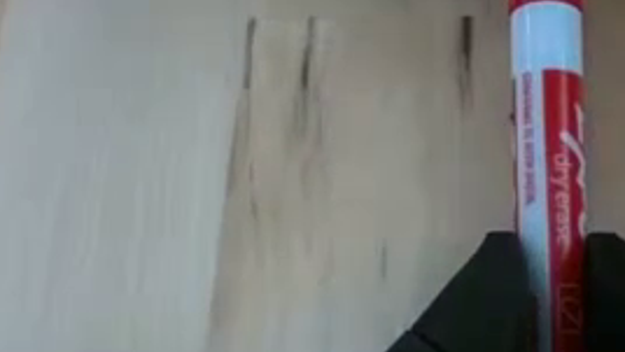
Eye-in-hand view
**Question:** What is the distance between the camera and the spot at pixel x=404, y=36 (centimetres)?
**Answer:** I'd say 11.8cm.

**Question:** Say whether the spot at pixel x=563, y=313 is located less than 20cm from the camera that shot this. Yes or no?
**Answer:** yes

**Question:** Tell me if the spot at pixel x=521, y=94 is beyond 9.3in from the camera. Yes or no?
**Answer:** no

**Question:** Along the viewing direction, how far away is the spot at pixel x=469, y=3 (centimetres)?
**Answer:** I'd say 11.7cm.

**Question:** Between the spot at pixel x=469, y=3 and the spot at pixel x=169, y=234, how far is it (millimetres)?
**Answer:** About 57mm apart.

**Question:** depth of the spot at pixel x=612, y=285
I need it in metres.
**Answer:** That's 0.084m.

